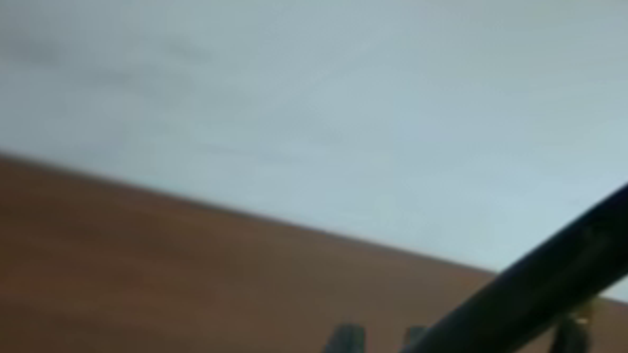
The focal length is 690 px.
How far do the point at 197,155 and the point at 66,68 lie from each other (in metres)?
0.139

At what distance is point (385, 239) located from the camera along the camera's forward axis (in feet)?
2.435

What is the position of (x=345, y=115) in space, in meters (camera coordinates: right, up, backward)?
(0.030, 0.057, -0.632)

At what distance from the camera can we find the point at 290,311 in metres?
0.656

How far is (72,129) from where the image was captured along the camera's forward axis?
25.93 inches

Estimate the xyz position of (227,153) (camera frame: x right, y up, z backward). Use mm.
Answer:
(-80, 23, -669)

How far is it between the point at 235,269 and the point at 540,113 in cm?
32.2

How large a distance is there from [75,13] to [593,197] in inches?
20.51

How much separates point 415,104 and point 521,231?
211 millimetres

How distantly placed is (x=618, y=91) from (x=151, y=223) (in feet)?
1.492

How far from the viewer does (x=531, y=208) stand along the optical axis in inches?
27.76

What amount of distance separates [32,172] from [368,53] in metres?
0.338

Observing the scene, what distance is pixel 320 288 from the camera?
0.686 m

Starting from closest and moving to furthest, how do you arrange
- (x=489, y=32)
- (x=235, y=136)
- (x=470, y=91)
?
(x=489, y=32)
(x=470, y=91)
(x=235, y=136)

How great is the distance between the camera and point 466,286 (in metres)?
0.746

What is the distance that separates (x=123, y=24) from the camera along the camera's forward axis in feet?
1.900

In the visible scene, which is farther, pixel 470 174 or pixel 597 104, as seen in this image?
pixel 470 174

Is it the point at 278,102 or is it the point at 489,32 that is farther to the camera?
the point at 278,102

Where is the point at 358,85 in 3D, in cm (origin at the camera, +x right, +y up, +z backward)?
(4.0, 8.2, -61.0)

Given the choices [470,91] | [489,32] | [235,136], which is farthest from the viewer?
[235,136]

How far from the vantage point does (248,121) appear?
64.2 cm

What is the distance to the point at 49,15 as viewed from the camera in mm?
579
